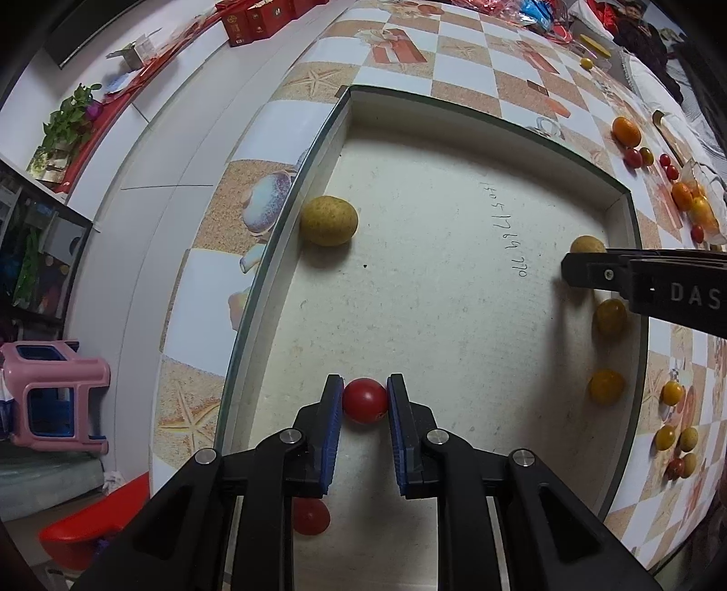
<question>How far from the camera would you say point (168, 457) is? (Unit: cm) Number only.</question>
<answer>12.0</answer>
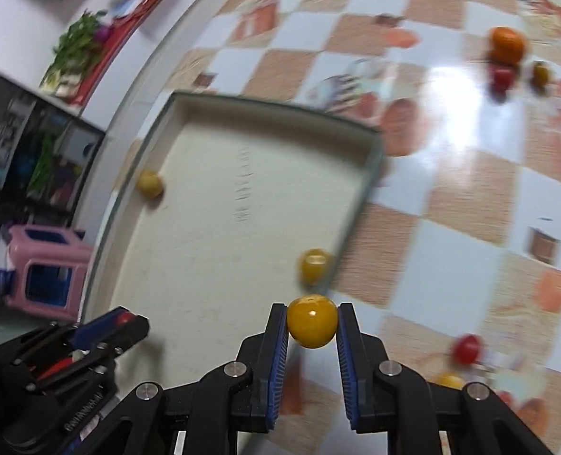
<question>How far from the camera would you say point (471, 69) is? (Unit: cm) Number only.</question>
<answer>18.2</answer>
